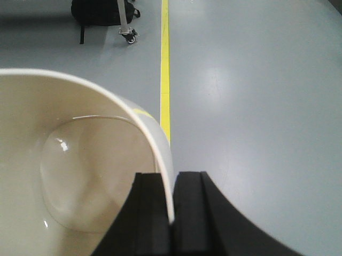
Depth check: which is nearer the camera, the white bin @ (70, 175) or the spot at (203, 62)?
=> I'd say the white bin @ (70, 175).
Tell me the distance from the viewpoint to the spot at (266, 220).
=> 1.06 m from the camera.
Which has the larger distance to the camera, the spot at (95, 11) or the spot at (269, 110)?
=> The spot at (95, 11).
Which one is closer up, the spot at (269, 182) or the spot at (188, 130)?
=> That's the spot at (269, 182).
Distance of the spot at (304, 78) from the lens?
=> 1.60 m.
How far would I have to move to get from the white bin @ (70, 175) to the spot at (188, 130) in a straight line?
=> That's roughly 1.17 m.
